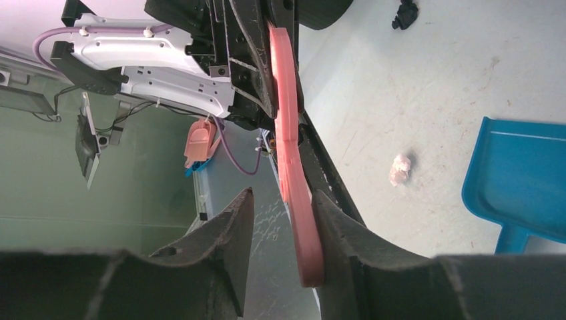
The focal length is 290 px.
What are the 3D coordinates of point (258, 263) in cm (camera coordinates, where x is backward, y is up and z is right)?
(-65.7, -23.6, -6.1)

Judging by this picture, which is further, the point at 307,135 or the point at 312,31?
the point at 312,31

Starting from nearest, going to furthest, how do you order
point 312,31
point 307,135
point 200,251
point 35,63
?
point 200,251 < point 307,135 < point 312,31 < point 35,63

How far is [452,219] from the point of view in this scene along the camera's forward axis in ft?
1.130

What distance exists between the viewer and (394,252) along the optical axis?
75 mm

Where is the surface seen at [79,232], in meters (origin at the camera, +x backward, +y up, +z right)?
(-1.467, -0.372, -1.059)

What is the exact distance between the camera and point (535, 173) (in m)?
0.287

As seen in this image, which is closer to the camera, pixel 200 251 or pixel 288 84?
pixel 200 251

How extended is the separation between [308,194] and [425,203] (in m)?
0.299

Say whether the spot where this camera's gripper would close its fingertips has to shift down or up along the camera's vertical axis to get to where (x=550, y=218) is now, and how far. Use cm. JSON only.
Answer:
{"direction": "down", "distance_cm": 3.9}

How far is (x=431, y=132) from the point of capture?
15.19 inches

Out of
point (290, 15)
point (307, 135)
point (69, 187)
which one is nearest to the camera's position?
point (290, 15)

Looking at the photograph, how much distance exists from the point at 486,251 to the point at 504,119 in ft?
0.484

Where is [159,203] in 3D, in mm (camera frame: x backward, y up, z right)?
(-1737, -264, -760)

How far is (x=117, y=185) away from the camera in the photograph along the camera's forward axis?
62.98 inches

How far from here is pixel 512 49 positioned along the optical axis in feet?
1.065

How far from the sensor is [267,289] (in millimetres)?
611

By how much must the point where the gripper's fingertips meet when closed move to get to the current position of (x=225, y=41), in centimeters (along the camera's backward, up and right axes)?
(-9.1, 11.7, -4.8)

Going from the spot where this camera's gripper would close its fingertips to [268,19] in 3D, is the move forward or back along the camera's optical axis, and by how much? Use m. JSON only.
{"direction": "forward", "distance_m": 0.055}

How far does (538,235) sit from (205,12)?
0.380 metres

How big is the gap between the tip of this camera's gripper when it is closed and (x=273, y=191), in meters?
0.514

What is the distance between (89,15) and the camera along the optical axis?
0.391 metres

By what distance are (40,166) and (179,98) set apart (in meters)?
1.311

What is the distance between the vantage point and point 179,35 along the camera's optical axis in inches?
14.00

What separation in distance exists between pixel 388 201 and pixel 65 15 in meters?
0.518

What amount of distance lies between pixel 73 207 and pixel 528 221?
178.4cm
